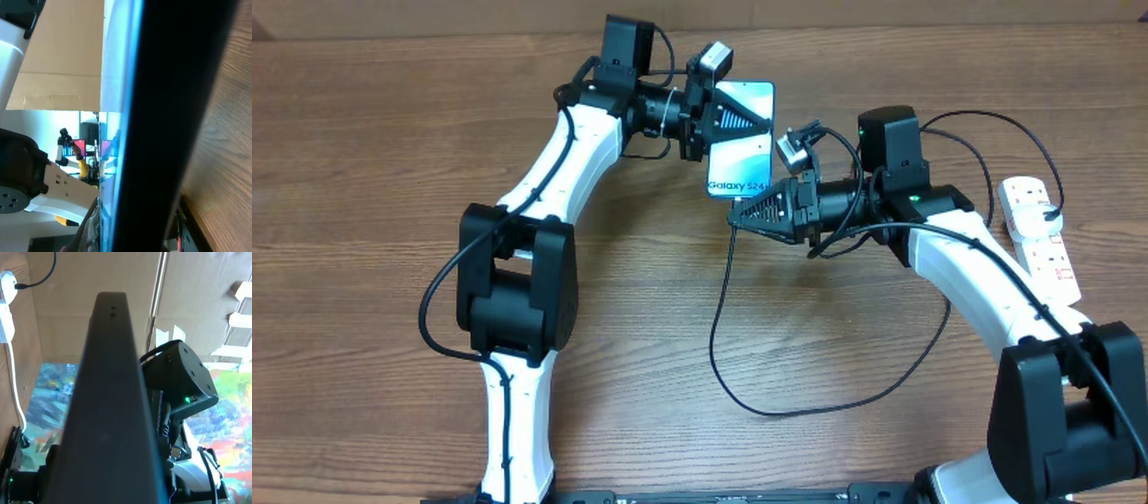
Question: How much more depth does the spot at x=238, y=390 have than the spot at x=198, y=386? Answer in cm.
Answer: 98.3cm

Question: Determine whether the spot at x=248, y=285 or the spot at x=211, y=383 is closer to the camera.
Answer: the spot at x=211, y=383

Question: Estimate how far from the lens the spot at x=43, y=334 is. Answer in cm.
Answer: 86.3cm

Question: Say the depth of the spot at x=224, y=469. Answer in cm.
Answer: 165.1cm

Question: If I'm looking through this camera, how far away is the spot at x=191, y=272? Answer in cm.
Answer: 79.1cm

